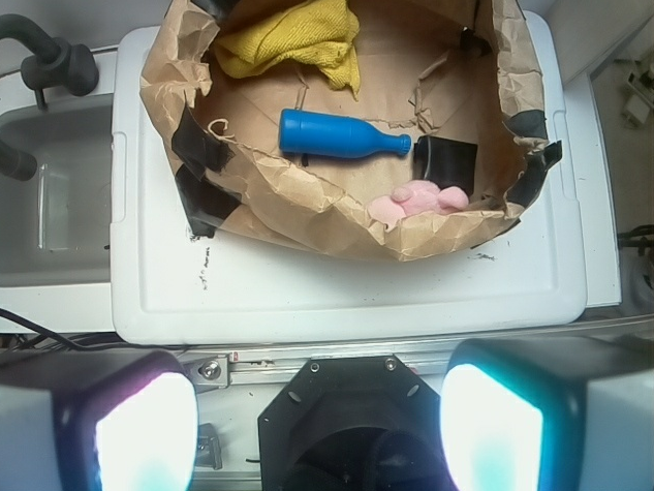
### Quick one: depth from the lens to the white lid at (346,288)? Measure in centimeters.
about 29.4 centimeters

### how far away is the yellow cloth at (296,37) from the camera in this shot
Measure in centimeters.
about 26.9 centimeters

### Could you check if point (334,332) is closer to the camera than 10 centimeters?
no

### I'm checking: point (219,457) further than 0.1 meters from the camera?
yes

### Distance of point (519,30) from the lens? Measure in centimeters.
about 20.4 centimeters

